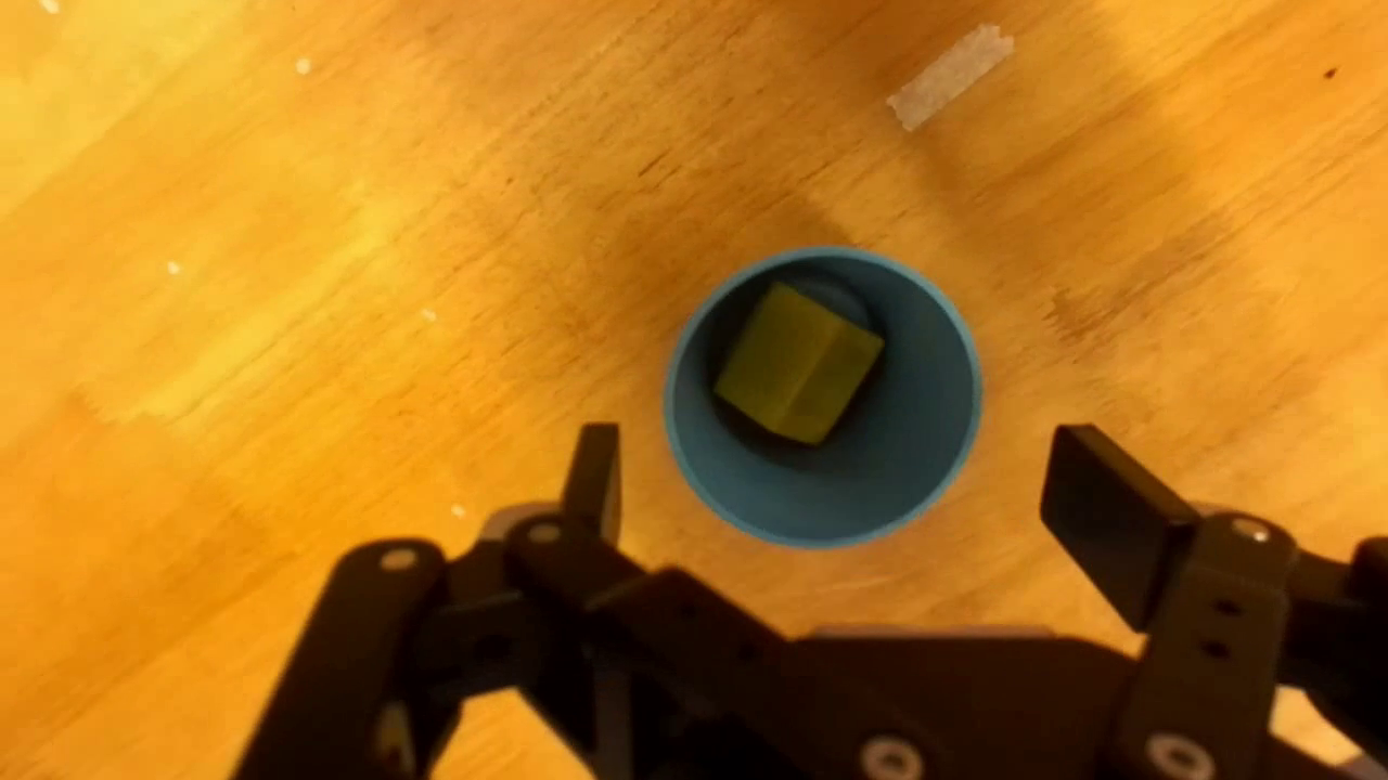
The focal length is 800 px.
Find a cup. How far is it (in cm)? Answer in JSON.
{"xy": [916, 424], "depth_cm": 22.2}
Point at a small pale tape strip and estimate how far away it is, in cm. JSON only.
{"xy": [951, 75], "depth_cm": 25.4}
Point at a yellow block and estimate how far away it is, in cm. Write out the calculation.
Location: (798, 363)
Opposite edges: (761, 428), (830, 310)
Size in the image = √((830 − 761)² + (428 − 310)²) = 137 px
Actual size ≈ 4.2 cm
Distance = focal length × actual size ÷ size in the image = 800 × 4.2 ÷ 137 = 24.5 cm
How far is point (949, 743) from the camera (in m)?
0.079
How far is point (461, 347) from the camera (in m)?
0.279
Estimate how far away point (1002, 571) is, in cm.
28.6
